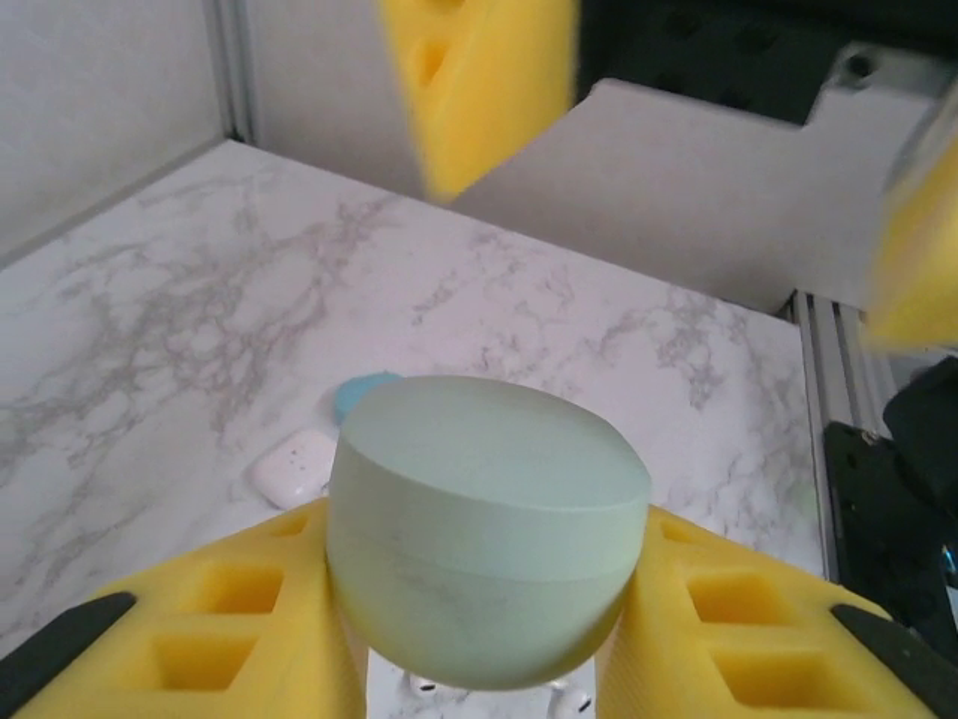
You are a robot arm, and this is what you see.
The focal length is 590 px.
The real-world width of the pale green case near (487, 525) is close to 37 mm.
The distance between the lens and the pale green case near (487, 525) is 60 mm.
